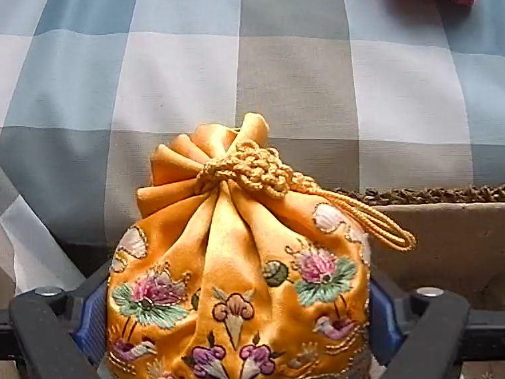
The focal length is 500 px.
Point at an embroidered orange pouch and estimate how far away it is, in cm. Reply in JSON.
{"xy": [239, 277], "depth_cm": 10.5}
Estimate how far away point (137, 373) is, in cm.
10.0
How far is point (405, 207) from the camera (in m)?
0.224
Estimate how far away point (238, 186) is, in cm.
12.0
